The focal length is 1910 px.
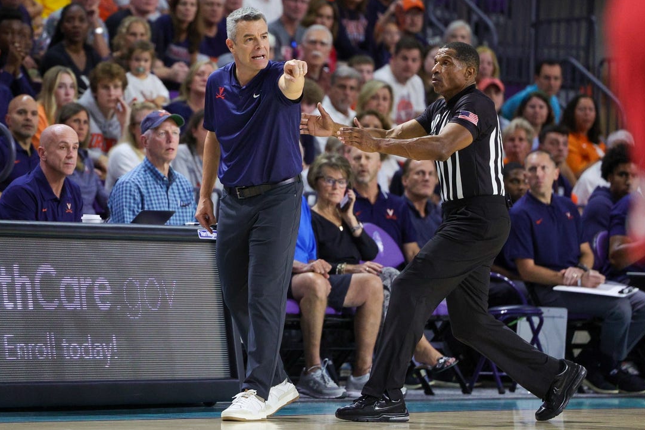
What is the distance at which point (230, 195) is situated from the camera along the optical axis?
33.7ft

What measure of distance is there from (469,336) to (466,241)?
0.64 m

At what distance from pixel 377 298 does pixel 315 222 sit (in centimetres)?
104

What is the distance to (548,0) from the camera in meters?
34.8

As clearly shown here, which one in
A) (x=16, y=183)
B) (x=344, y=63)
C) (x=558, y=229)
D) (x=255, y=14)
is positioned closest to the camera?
(x=255, y=14)

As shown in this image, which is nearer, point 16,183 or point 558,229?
point 16,183

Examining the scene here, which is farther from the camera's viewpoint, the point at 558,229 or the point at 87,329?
the point at 558,229

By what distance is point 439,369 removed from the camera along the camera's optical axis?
14108 millimetres

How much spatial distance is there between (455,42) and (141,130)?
4412 millimetres

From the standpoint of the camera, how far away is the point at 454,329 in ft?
35.2

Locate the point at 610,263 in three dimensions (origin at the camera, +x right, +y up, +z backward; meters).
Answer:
(2.57, -0.43, -16.98)

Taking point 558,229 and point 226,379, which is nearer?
point 226,379

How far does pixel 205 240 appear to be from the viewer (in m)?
11.7

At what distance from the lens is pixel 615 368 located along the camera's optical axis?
51.9ft

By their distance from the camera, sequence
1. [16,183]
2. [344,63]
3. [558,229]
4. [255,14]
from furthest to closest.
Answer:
[344,63]
[558,229]
[16,183]
[255,14]

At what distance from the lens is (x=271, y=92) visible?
10032mm

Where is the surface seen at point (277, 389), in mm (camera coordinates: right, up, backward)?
(-241, -942, -10296)

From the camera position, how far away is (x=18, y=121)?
15377 mm

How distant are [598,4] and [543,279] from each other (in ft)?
66.7

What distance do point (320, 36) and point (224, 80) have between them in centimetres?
1082

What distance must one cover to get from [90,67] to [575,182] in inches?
229

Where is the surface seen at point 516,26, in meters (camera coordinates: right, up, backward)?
(3.13, 3.03, -30.73)

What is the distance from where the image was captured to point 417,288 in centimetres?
1021
